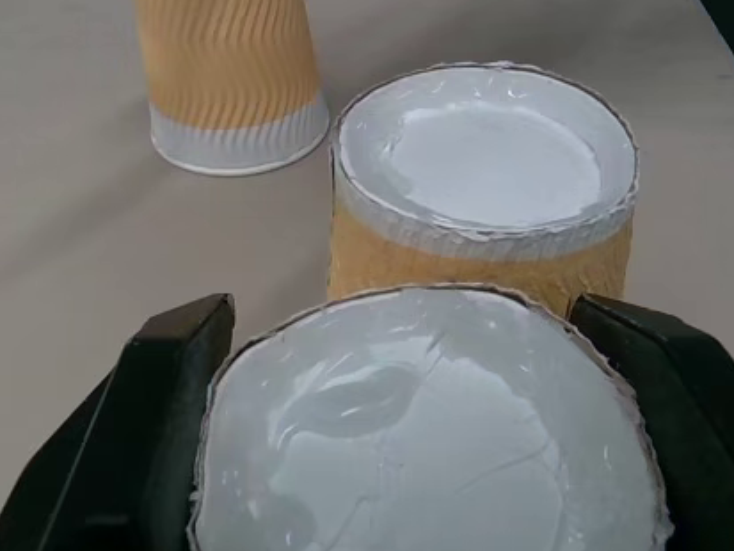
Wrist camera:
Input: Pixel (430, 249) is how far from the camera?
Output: 0.106m
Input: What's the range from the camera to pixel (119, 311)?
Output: 0.205m
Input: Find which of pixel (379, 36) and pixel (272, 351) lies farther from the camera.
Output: pixel (379, 36)
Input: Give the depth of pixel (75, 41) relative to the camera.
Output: 0.331m
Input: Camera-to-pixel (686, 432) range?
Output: 0.068m
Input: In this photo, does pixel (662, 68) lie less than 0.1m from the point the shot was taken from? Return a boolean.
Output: false
